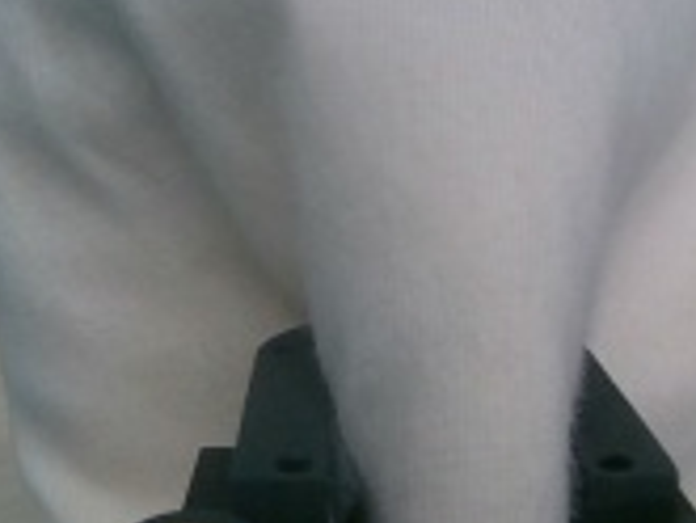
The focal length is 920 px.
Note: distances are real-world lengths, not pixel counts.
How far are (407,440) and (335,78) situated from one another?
1.28 inches

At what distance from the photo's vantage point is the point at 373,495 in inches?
3.27

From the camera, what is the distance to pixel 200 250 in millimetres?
120

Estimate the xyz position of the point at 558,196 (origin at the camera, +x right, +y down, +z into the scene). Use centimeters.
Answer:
(1.8, -0.6, 8.1)

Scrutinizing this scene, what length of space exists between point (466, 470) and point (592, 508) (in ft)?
0.036

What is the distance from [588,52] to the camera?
0.280ft

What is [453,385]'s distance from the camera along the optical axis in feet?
0.255

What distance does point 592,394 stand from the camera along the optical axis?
9.0cm

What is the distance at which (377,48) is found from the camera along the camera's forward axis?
0.082 meters

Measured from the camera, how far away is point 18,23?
115mm

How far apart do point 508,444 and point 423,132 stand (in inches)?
1.08

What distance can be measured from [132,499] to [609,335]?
0.071 meters

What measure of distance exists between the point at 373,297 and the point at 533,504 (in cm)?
2.3

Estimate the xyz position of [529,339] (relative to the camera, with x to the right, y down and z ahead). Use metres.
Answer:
(0.015, 0.007, 0.078)

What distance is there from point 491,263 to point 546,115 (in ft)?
0.047

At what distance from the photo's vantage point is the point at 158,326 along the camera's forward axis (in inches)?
4.97

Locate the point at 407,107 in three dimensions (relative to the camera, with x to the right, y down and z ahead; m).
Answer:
(0.005, -0.013, 0.080)

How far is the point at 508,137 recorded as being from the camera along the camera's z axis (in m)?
0.080
